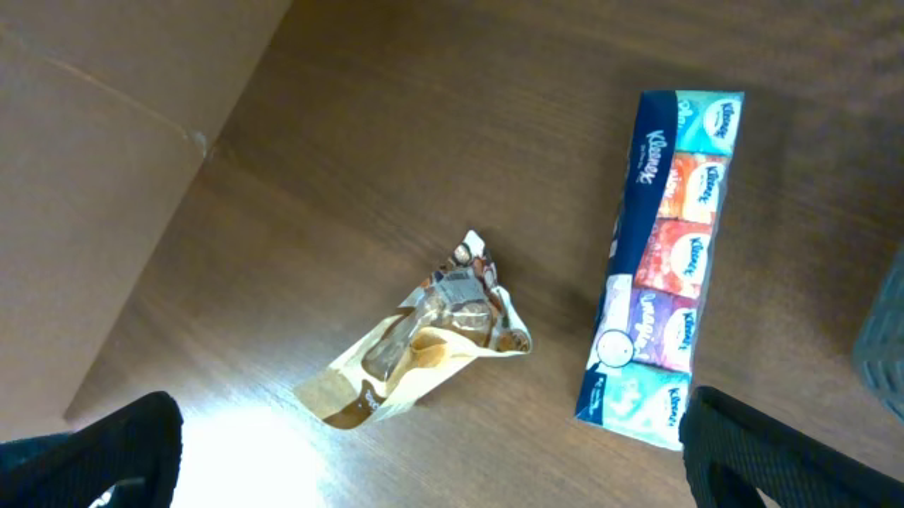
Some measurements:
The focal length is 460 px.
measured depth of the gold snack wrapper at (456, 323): 379 mm.
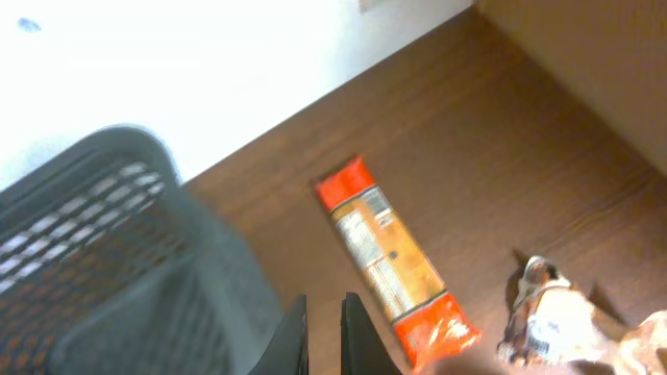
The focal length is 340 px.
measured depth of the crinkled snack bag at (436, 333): 435 mm.
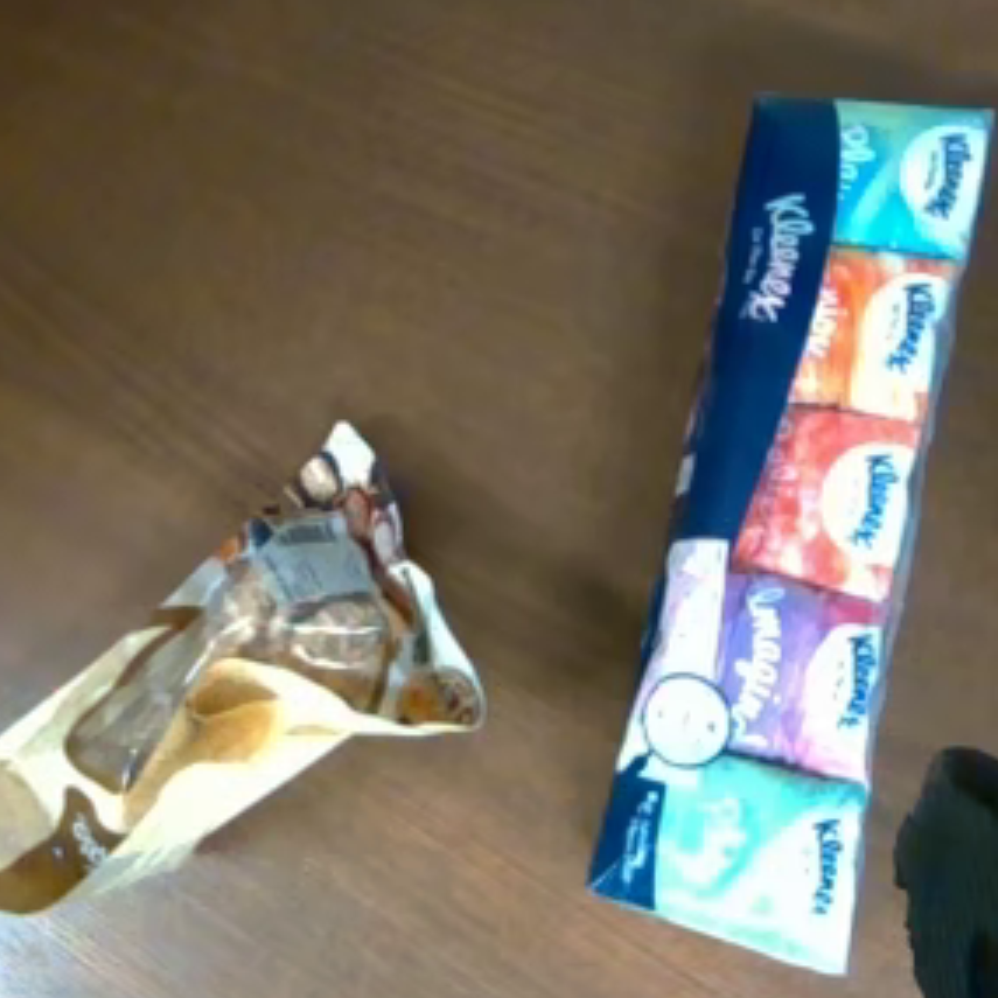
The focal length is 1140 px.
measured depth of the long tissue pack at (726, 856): 324 mm.
